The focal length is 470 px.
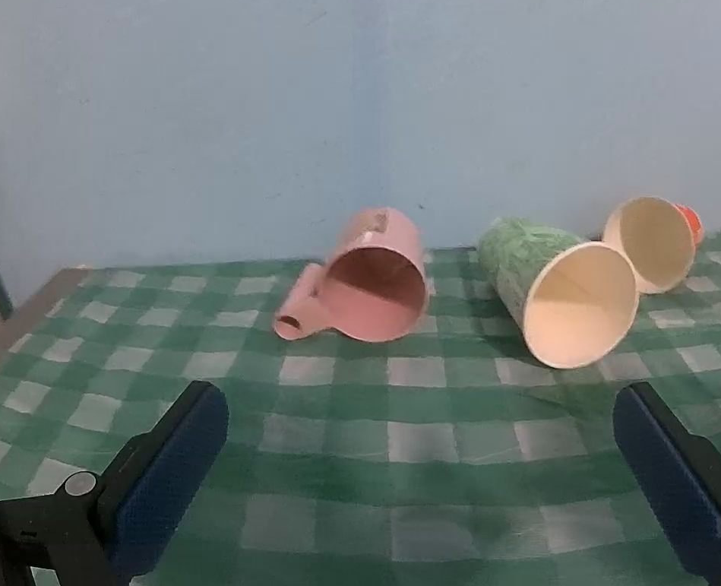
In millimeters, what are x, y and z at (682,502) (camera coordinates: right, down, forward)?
(57, 40, 64)

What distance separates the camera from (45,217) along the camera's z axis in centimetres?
43.6

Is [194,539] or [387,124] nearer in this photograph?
[194,539]

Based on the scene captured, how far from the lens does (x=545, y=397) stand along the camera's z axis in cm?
26.0

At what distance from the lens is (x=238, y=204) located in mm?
429

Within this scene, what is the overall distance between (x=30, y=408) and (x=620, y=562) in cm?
35.8

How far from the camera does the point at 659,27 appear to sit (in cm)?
33.1

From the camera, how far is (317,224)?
1.439 feet

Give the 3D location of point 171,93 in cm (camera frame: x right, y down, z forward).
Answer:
(-18.0, -17.8, 37.8)

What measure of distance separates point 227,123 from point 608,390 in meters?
0.374

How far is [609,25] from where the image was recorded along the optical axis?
0.336 meters

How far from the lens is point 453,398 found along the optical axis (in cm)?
26.7

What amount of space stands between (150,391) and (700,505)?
0.298 metres

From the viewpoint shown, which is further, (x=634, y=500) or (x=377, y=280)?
(x=377, y=280)

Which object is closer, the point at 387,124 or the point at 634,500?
the point at 634,500

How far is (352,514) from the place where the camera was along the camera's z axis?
0.200 meters

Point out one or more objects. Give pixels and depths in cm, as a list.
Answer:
- table [422, 443]: 23.8 cm

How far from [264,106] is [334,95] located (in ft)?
0.211
